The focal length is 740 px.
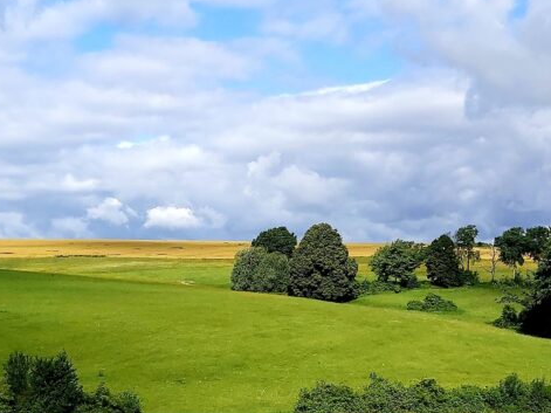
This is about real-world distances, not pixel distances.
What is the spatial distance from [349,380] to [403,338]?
17233 mm

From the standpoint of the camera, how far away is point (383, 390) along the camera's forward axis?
48935 millimetres

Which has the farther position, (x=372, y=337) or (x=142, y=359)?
(x=372, y=337)

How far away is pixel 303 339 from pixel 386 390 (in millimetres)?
22188

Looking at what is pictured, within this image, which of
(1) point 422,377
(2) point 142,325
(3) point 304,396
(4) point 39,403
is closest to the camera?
(4) point 39,403

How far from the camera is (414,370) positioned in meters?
62.1

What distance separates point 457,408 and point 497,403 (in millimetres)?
3390

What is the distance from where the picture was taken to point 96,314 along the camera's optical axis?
75152 mm

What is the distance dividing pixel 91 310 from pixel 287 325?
20284 mm

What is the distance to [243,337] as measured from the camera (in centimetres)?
6993

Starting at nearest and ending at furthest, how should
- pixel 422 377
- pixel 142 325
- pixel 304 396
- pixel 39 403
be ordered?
pixel 39 403 < pixel 304 396 < pixel 422 377 < pixel 142 325

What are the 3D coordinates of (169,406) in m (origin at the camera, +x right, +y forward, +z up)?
(-7.04, 48.88, -13.24)

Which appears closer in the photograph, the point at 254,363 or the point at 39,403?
the point at 39,403

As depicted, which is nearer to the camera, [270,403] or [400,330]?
[270,403]

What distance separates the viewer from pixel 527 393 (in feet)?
162

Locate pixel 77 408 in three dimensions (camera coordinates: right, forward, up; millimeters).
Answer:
(-11150, 41583, -11424)

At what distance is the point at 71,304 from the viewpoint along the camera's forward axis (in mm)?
78842

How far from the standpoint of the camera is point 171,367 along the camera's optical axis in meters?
58.9

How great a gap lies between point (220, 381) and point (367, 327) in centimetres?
2652

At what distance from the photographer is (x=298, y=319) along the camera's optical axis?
79.8 m

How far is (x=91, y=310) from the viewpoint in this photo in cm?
7664

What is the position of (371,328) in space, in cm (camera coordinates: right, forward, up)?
(1000, 7780, -1274)

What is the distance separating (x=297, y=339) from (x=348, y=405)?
74.9 ft
